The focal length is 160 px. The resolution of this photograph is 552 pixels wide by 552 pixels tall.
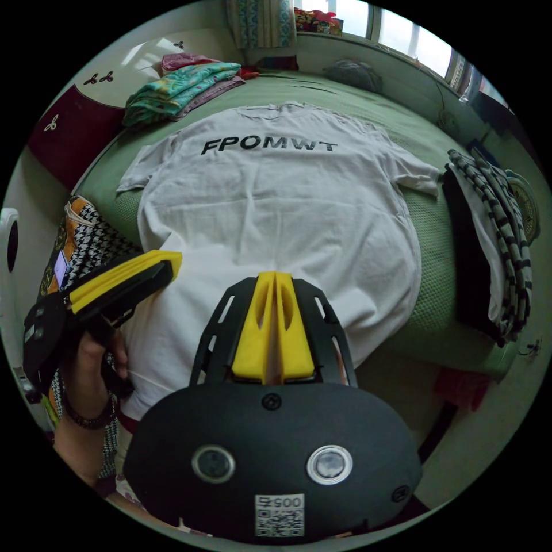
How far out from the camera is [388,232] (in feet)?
0.622

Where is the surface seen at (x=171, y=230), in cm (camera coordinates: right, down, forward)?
(-17.1, -8.0, 22.0)

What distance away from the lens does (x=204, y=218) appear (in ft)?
0.717

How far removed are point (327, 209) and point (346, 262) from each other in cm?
8.0

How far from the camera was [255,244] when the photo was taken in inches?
7.99

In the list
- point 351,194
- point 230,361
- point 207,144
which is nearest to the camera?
point 230,361

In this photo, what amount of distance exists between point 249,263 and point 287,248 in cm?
5.1

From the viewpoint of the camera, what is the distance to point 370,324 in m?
0.168

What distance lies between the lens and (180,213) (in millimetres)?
223

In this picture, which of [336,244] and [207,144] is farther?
[207,144]

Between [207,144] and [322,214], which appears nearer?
[322,214]

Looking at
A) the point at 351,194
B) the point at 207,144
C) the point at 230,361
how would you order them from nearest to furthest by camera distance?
1. the point at 230,361
2. the point at 351,194
3. the point at 207,144

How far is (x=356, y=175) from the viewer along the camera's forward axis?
0.215 m

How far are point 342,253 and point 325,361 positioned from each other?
15.7cm

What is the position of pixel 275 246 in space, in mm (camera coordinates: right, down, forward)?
(-3, -42, 201)

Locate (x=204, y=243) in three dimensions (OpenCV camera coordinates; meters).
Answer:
(-0.103, -0.052, 0.212)

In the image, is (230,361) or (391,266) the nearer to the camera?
(230,361)

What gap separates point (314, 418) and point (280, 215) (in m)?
0.213

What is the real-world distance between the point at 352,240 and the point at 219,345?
0.630ft

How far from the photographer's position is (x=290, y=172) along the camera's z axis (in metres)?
0.222

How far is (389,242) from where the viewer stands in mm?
185

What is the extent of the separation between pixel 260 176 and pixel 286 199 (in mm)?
65

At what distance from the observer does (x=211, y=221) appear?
8.53 inches
